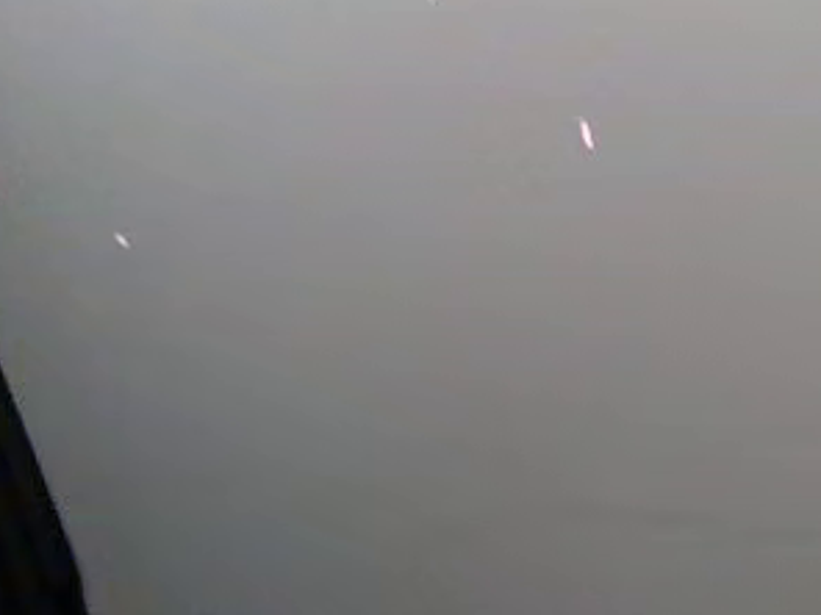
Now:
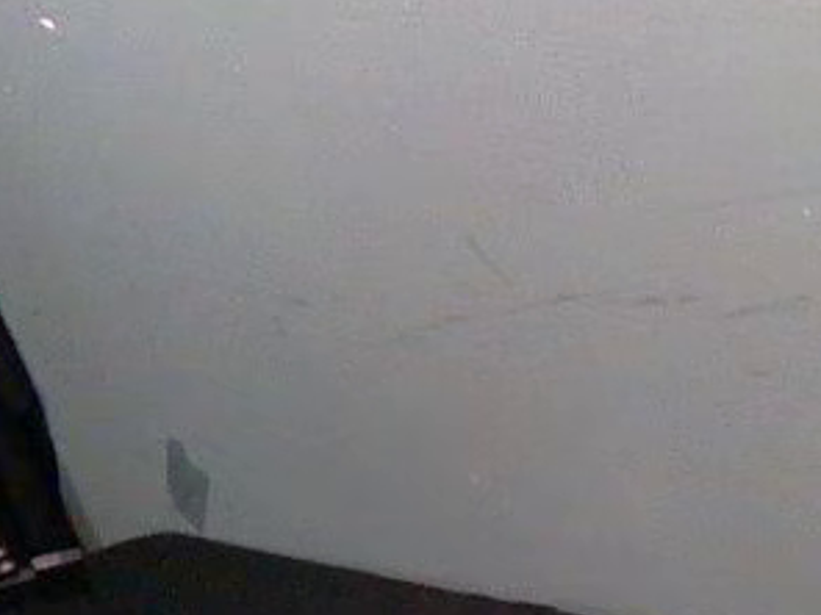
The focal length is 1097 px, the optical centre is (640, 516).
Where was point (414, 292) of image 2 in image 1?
[451, 498]
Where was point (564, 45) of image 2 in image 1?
[600, 293]
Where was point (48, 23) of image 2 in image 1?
[122, 240]
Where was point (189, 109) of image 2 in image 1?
[248, 323]
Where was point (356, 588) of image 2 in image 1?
out of view
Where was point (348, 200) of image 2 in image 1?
[392, 412]
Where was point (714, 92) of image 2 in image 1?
[737, 343]
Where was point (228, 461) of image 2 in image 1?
out of view
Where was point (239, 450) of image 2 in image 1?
out of view
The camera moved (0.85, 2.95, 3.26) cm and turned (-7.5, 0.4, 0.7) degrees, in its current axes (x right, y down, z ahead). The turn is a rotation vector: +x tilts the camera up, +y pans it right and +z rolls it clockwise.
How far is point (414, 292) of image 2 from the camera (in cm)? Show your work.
Match in image 1: (451, 498)
Lens distortion: small
Corrected for the turn = (451, 498) rotated by (7.5, -0.4, -0.7) degrees = (440, 356)
Parallax in y = 356 - 292 = 64 px
Pixels from centre = 356 - 516 = -160 px
Depth = (focal length * move down - pixels from centre * move ahead) / parallax = (1097 * 2.95 - (-160) * 3.26) / 64 = (3236.15 - (-521.6)) / 64 = 3757.75 / 64 = 58.7 cm
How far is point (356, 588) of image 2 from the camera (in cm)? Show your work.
Match in image 1: out of view, so can't triangulate
Estimated depth ≈ 70.1 cm
